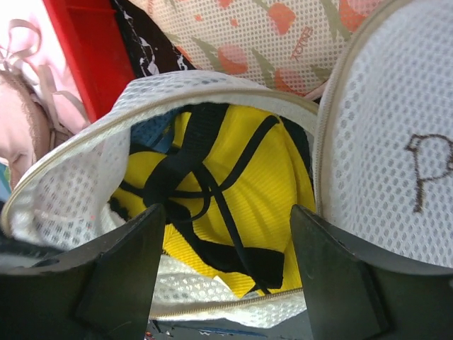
What's the distance from the claw tips to the bag @ (284, 45)? Answer in m.
About 0.128m straight-line.
